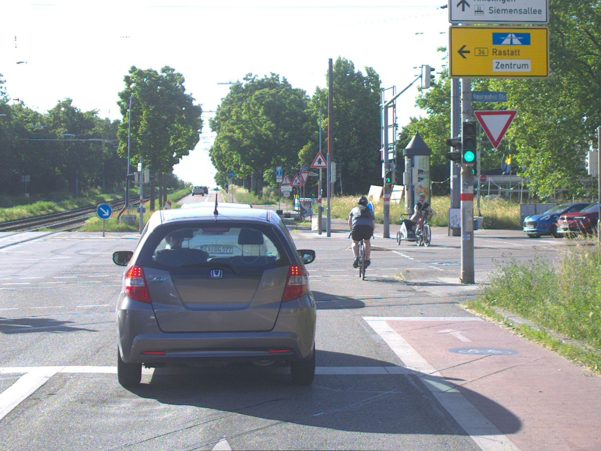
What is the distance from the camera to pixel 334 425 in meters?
9.25

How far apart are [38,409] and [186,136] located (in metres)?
70.2

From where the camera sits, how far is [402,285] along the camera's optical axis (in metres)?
25.4

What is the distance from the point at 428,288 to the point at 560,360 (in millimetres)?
11425

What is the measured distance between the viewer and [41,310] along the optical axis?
63.0ft

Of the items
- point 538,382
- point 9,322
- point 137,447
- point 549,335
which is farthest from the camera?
point 9,322

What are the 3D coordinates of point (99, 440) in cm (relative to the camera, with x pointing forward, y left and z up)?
(869, 136, -145)

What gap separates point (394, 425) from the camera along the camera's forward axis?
369 inches

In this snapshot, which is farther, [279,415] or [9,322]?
[9,322]

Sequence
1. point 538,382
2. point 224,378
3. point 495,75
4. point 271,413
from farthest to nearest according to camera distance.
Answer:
point 495,75, point 538,382, point 224,378, point 271,413

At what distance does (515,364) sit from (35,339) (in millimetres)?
5619

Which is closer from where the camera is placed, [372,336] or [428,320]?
[372,336]

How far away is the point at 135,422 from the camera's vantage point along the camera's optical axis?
31.9 feet

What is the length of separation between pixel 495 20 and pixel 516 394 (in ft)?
49.7

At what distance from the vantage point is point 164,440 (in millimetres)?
8692

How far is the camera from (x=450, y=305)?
20.2m

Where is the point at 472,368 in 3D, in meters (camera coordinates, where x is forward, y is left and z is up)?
(12.48, -1.66, -1.38)

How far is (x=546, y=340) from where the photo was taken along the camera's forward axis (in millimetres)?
14821

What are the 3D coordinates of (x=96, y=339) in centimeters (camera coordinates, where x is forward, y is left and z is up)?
(1509, 239, -133)

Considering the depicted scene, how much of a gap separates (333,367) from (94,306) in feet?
27.7

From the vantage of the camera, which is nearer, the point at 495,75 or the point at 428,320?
the point at 428,320

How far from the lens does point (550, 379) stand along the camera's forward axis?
38.6 feet

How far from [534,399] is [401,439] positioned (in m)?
2.26
